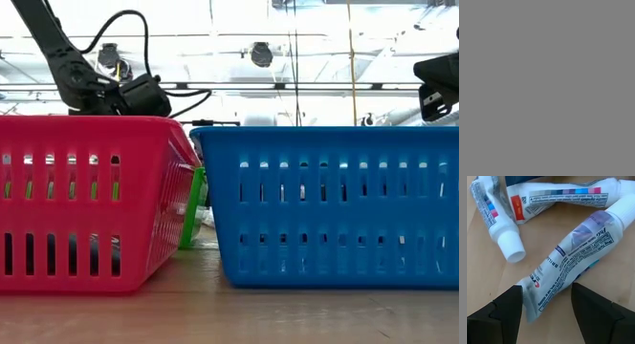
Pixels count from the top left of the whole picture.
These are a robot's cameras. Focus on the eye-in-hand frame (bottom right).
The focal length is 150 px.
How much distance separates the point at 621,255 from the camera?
112mm

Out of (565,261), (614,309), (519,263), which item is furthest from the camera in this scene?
(519,263)

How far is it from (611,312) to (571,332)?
46 mm

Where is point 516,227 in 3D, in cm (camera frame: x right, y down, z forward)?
(-2.6, -2.4, 11.0)

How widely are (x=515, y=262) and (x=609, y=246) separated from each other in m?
0.06

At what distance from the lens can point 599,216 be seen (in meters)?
0.10

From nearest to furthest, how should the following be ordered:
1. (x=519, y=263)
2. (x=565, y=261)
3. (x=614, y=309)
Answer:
(x=614, y=309) < (x=565, y=261) < (x=519, y=263)

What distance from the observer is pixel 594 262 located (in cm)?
10.4

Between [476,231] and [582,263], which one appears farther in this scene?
[476,231]

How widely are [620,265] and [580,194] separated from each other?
0.06 meters

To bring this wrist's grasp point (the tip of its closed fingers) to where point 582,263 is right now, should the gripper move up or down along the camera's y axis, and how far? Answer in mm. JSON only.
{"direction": "up", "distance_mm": 18}

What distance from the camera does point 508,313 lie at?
0.06 meters

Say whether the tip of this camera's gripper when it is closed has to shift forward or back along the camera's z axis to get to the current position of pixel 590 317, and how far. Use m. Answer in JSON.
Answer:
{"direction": "back", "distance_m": 0.029}

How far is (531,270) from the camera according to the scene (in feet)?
0.38

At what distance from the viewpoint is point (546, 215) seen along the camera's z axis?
126 millimetres

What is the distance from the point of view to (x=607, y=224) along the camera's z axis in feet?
0.31

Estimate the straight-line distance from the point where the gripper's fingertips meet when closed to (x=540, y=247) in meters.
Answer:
0.03

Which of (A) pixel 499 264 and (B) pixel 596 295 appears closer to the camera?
(B) pixel 596 295

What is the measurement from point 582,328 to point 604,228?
61 millimetres

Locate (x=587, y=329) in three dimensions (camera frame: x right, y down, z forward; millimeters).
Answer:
(19, 37, 84)

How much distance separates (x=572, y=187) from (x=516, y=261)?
64 millimetres

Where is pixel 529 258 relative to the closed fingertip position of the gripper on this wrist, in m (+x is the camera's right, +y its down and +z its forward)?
(-0.014, -0.022, 0.009)

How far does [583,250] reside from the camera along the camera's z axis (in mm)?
97

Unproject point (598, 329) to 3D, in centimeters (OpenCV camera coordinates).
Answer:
(2.2, 3.3, 7.3)

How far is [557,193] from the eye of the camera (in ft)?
0.34

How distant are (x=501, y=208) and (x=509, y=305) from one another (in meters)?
0.07
